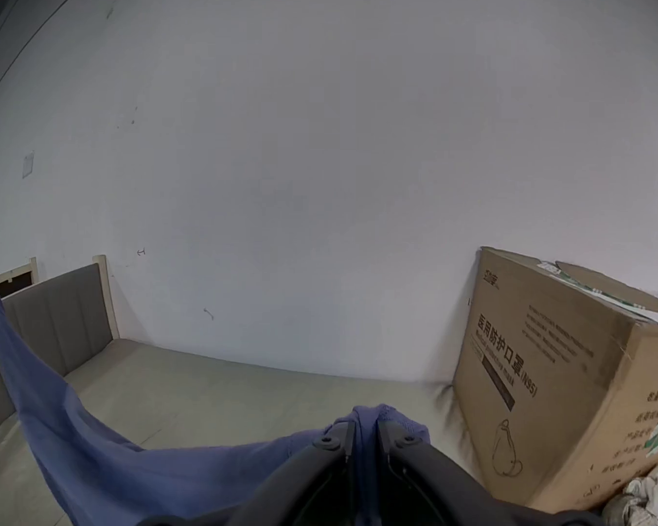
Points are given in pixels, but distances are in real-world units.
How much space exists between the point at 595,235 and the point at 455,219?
0.57 metres

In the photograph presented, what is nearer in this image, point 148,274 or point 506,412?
point 506,412

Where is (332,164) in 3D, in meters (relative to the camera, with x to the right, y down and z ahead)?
(0.004, -0.303, 0.821)

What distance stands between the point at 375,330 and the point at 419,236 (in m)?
0.34

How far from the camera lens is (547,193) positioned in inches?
27.78

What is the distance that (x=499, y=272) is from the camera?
24.99 inches

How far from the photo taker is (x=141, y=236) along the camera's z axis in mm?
983

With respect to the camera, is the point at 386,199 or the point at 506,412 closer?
the point at 506,412

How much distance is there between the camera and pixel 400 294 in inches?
33.76

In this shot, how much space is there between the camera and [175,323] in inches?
40.23

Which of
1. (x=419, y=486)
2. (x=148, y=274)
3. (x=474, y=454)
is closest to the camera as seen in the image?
(x=419, y=486)

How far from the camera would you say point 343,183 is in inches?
32.52

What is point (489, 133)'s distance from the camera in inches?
28.07

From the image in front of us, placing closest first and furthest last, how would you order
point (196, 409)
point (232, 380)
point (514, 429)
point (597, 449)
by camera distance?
point (597, 449) < point (514, 429) < point (196, 409) < point (232, 380)

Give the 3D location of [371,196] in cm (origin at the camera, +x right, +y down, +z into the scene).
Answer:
(12.4, -20.2, 81.9)

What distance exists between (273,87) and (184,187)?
1.497ft

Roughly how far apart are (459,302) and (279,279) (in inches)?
23.57

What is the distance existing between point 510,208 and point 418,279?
384 mm

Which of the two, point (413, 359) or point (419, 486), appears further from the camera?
point (413, 359)

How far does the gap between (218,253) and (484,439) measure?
99.9 cm

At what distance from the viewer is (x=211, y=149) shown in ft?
2.87

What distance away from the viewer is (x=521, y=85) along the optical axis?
652 millimetres

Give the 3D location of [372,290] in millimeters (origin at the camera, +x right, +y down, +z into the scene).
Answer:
(137, 88, 870)
